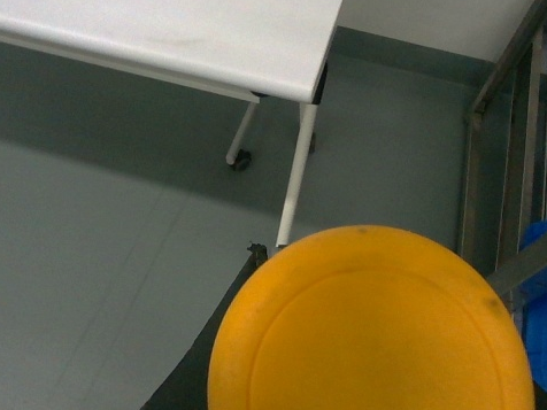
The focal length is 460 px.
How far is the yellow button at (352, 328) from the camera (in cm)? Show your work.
Actual span ≈ 4.2 cm
Opposite edges: (221, 328), (514, 328)
Span in the image = 514 − 221 = 293 px
Depth = focal length × actual span ÷ span in the image = 460 × 4.2 ÷ 293 = 6.6 cm
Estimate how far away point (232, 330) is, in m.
0.065
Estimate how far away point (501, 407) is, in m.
0.061
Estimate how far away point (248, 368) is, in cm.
6.3
